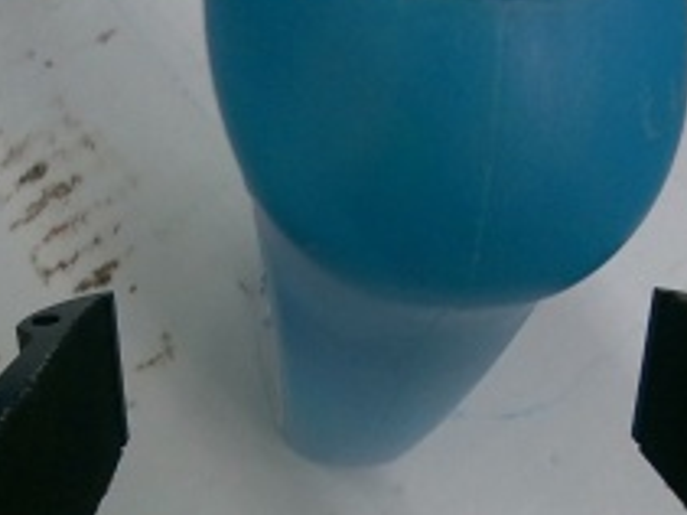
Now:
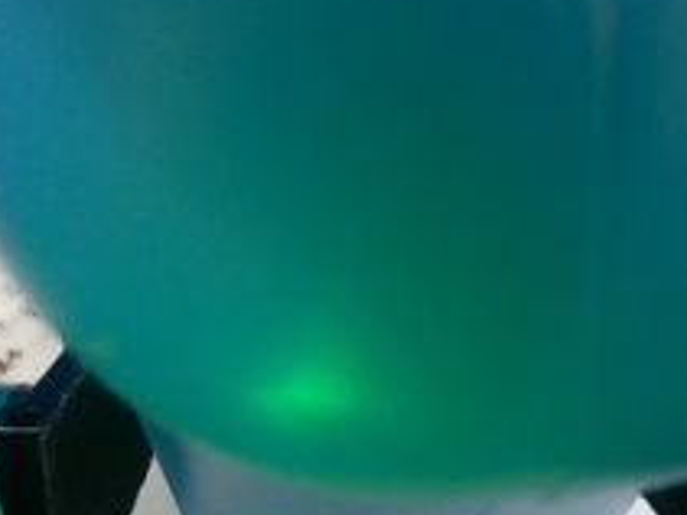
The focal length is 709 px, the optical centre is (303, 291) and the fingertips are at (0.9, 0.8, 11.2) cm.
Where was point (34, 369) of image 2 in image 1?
[91, 193]
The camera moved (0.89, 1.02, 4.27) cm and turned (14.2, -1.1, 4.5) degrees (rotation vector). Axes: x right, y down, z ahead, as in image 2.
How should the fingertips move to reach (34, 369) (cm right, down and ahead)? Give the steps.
Match in image 1: (91, 193)
Lens distortion: small
With the camera's turn undone = (91, 193) rotated by (-14.2, 1.1, -4.5) degrees = (106, 386)
Shift in x = 106 - 34 = 72 px
Pixels from centre = 106 - 303 = -197 px
Depth = (focal length · move right - pixels from centre · move ahead) / shift = (709 · 0.89 - (-197) · 4.27) / 72 = (631.01 - (-841.19)) / 72 = 1472.2 / 72 = 20.4 cm
Right of the camera = (x - centre x) · depth / focal length = (34 - 303) · 20.4 / 709 = -7.7 cm
Down from the camera = (y - centre y) · depth / focal length = (369 - 291) · 20.4 / 709 = 2.2 cm
From the fingertips = (right, down, depth) - fingertips = (-7.7, 2.2, 20.4) - (0.9, 0.8, 11.2) = (-8.6, 1.4, 9.2) cm
Between the fingers? no
